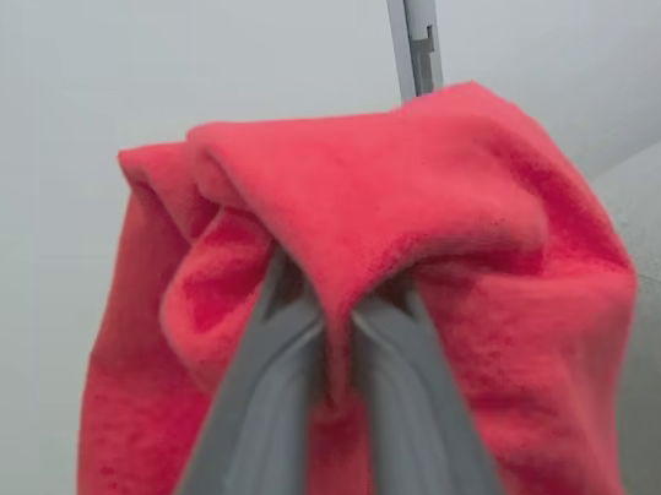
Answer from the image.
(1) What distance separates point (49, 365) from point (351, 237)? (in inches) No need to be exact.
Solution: They're about 24 in apart.
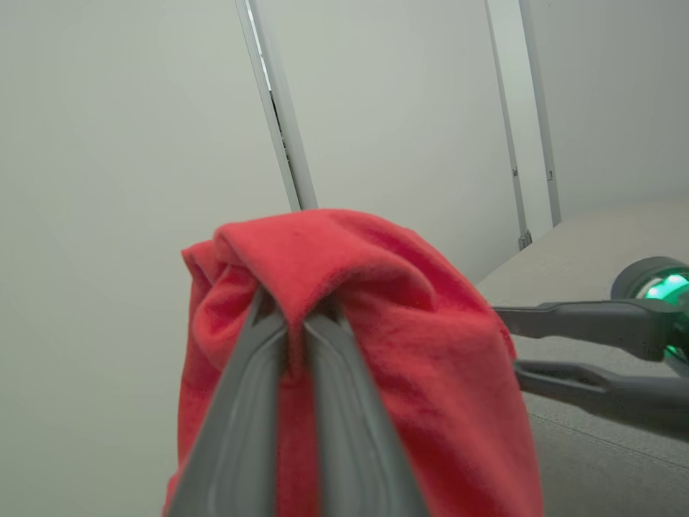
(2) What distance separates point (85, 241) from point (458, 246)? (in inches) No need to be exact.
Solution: They're about 43 in apart.
